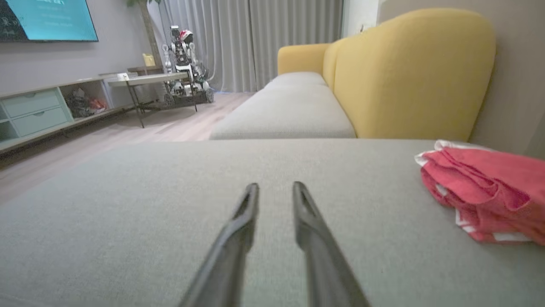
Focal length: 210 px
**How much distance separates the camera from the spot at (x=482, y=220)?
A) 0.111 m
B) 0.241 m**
B

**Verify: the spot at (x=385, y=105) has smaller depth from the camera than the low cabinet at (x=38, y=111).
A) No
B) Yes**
B

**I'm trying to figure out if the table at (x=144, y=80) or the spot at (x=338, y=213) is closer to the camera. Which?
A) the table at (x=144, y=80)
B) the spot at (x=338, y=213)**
B

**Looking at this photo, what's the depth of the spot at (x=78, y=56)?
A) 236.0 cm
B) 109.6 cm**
A

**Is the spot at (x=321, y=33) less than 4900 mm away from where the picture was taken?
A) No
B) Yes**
B

